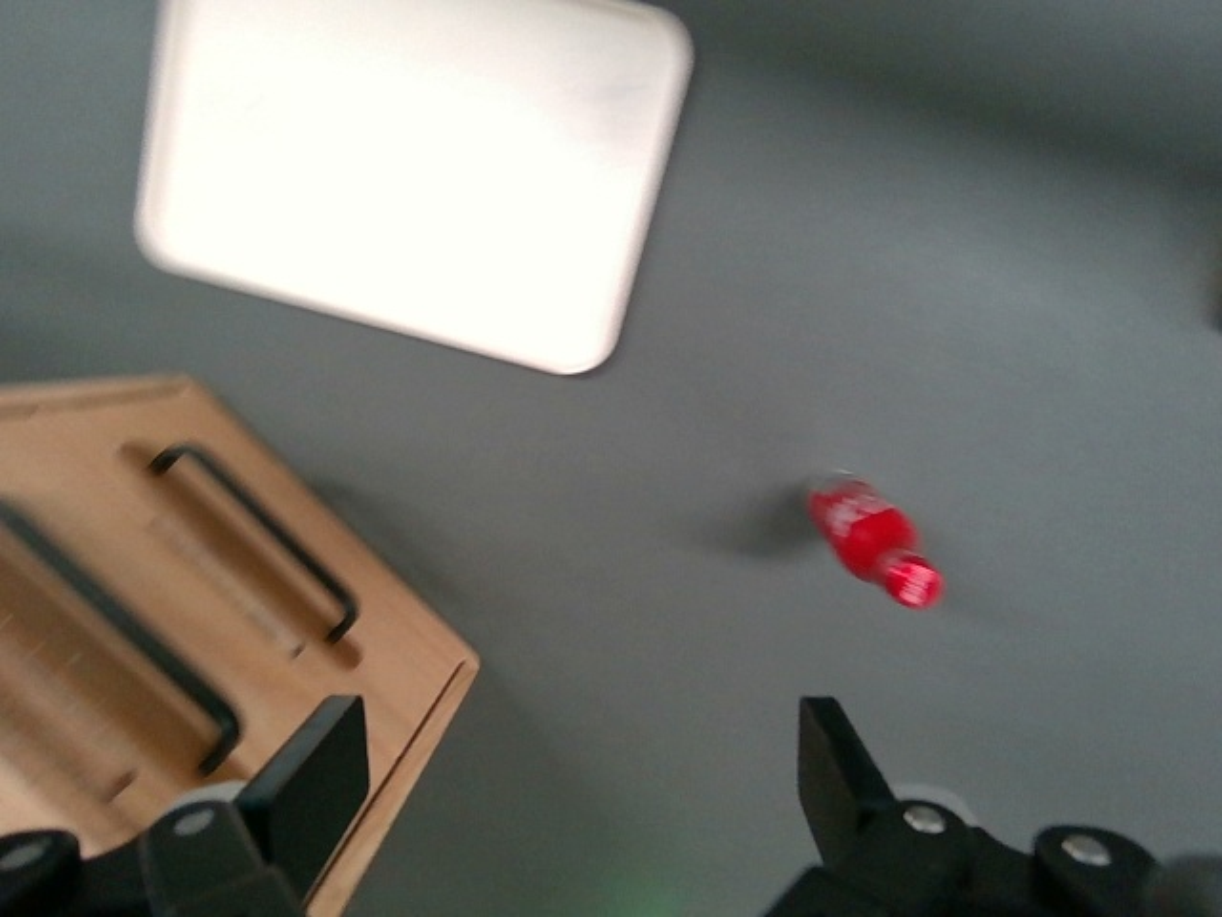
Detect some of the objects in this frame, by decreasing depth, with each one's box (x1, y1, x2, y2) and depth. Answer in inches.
1. white rectangular tray: [136, 0, 691, 374]; 22.0 in
2. red plastic bottle: [806, 474, 943, 609]; 18.6 in
3. wooden drawer box: [0, 376, 477, 915]; 18.2 in

